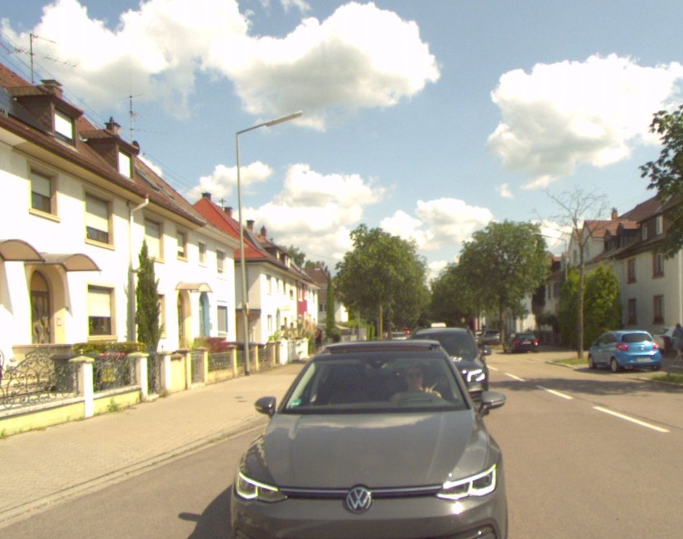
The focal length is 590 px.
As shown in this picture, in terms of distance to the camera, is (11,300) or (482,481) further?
(11,300)

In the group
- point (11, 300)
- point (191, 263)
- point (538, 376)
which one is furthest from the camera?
point (191, 263)

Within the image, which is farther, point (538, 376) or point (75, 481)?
point (538, 376)

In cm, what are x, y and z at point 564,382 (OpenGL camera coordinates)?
(681, -345, -1713)

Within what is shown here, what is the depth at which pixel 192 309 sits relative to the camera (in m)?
26.9

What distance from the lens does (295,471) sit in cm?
356

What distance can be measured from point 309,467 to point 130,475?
437 centimetres

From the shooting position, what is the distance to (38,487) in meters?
6.56

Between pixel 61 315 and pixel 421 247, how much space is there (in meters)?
30.3

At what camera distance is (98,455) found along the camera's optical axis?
320 inches

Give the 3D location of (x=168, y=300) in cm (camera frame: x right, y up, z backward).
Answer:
(-680, -138, -2440)

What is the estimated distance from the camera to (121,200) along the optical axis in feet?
68.9

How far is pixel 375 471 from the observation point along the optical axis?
344cm

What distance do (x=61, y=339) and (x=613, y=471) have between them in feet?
49.7

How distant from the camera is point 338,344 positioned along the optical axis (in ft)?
155

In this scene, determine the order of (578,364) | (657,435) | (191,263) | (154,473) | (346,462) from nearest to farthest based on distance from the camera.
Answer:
(346,462) → (154,473) → (657,435) → (578,364) → (191,263)

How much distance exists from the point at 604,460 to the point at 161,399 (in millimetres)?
9746

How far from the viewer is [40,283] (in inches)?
657

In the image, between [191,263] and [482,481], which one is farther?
[191,263]

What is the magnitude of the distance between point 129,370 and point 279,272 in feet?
109

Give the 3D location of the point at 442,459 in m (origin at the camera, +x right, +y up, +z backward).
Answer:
(0.64, -1.21, -3.59)

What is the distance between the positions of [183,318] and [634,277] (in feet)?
105

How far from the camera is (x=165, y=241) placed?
24369 mm
